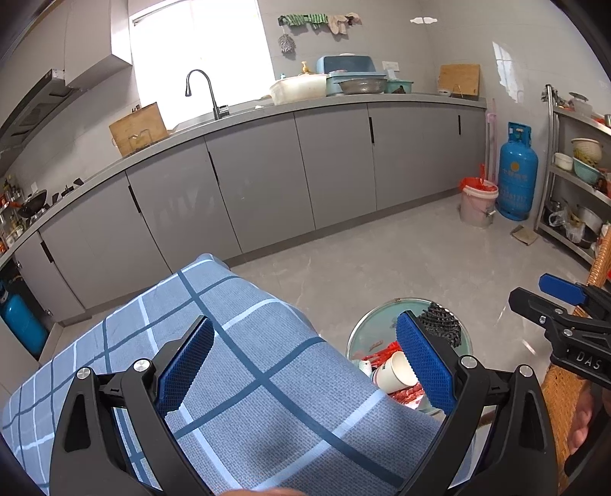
So which is further, pixel (x=126, y=340) or pixel (x=409, y=242)?
Answer:
pixel (x=409, y=242)
Is the checked cloth at (x=248, y=343) further back in the scene than pixel (x=401, y=310)? Answer yes or no.
Answer:
no
Guess how far pixel (x=278, y=361) is from the lens.
Answer:
25.3 cm
What distance separates pixel (x=316, y=98) from the camera?
Answer:
95.1 cm
Can you tell how far pixel (x=454, y=183) is from the camera?
Answer:
149.2 cm
How distant is the checked cloth at (x=248, y=343) from pixel (x=454, y=183)?
Answer:
184.3 cm
How far into the scene is pixel (x=352, y=276), counting from the camera?
Answer:
108.5 cm
